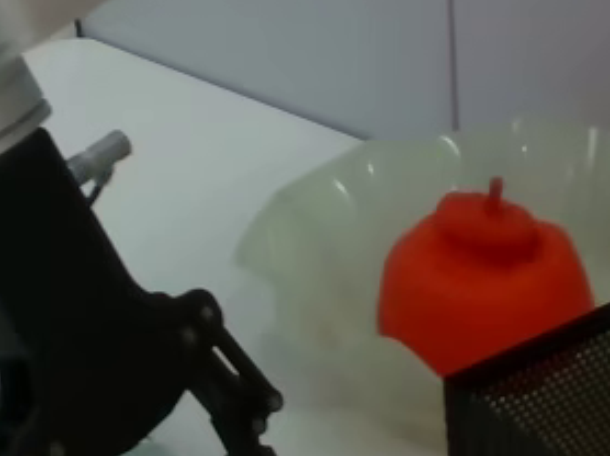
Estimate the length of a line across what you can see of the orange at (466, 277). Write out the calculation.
Physical span ≈ 8.1 cm
Edge pixels: (377, 317), (565, 233)
Span in the image = √((565 − 377)² + (317 − 233)²) = 206 px
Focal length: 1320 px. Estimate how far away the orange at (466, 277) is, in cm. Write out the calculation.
Depth = focal length × physical span / span in the image = 1320 × 8.1 / 206 = 51.9 cm
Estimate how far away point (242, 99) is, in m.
0.855
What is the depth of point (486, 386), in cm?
36.4
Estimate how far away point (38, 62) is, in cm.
98.2
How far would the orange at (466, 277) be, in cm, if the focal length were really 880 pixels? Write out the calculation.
Depth = focal length × physical span / span in the image = 880 × 8.1 / 206 = 34.6 cm
